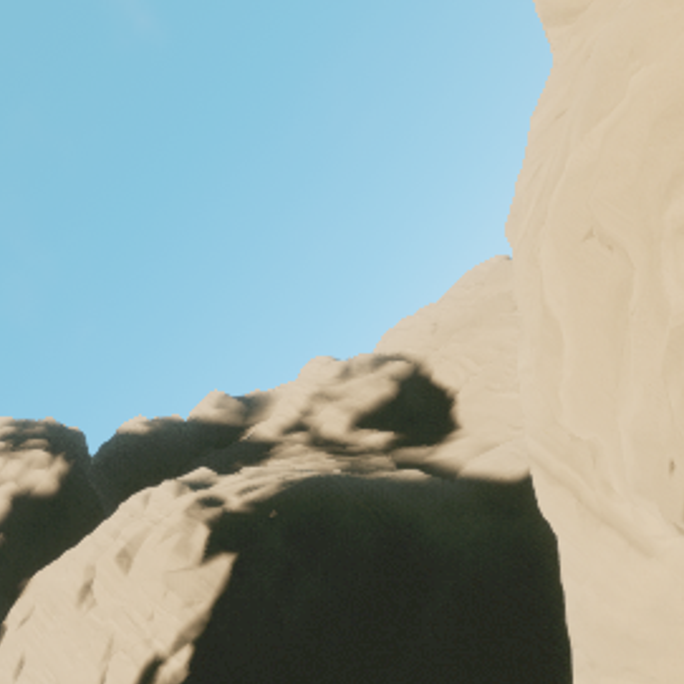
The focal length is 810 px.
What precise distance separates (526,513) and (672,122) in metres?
53.6

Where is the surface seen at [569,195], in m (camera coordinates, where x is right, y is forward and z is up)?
(5.31, 22.73, 3.21)

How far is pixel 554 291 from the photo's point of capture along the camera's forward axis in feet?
80.1

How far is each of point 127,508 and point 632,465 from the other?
156 feet

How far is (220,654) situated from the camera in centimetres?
4831

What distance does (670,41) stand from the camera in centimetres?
2026

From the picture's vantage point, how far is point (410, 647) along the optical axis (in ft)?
180

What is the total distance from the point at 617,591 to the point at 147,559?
36.4 metres

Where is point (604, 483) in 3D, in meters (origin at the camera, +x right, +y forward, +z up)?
(7.50, 25.23, -4.47)

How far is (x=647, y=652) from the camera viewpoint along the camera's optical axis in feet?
81.8

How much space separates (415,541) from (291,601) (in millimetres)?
10827

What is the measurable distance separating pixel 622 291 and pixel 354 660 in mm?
38383

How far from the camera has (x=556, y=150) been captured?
2451 cm

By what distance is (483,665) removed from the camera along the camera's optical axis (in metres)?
55.7

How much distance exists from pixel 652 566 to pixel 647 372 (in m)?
7.28

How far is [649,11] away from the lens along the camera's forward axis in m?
21.2

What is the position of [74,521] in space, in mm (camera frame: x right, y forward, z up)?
(-26164, 74019, -17504)

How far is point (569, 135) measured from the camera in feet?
76.3
